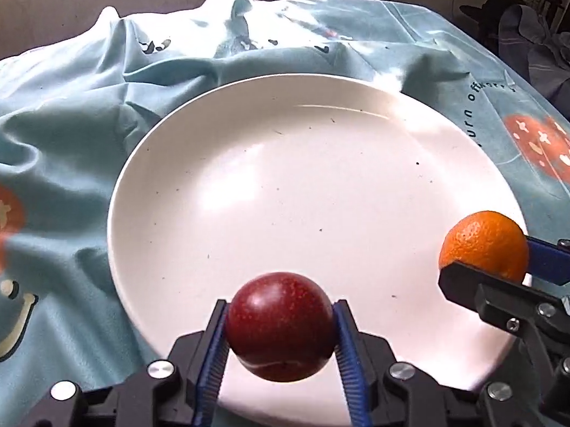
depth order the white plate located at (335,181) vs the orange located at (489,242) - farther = the white plate
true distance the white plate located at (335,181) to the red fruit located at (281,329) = 14.3 cm
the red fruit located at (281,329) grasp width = 3.6 cm
